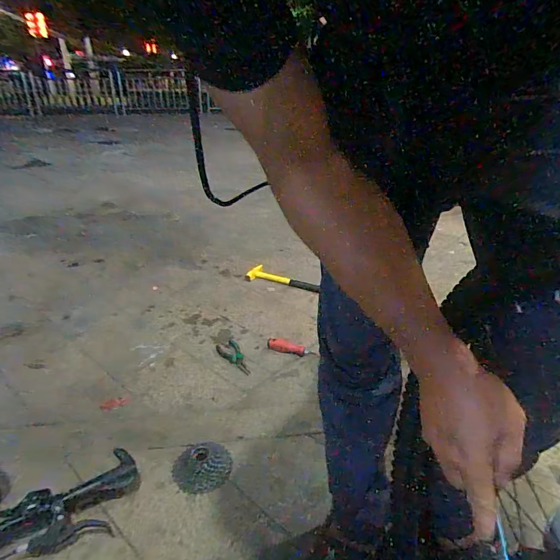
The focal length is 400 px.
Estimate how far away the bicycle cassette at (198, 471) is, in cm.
82.7
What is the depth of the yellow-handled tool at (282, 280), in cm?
154.6
